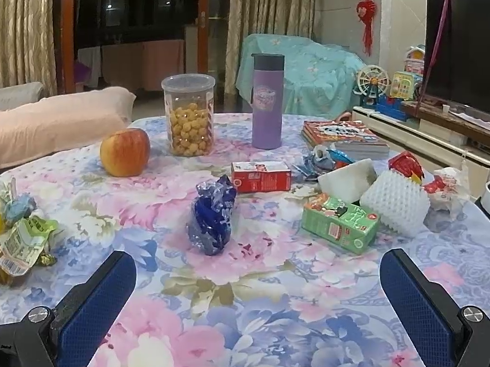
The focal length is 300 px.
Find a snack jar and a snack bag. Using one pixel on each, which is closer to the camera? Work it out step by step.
Snack jar: at (189, 116), depth ≈ 53.7 cm
Snack bag: at (26, 243), depth ≈ 25.0 cm
Comparison: 25.0 < 53.7
Closer: snack bag
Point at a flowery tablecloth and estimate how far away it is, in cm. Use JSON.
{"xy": [270, 332], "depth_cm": 21.4}
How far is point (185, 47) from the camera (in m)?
3.591
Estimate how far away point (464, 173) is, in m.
0.341
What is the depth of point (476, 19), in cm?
114.5
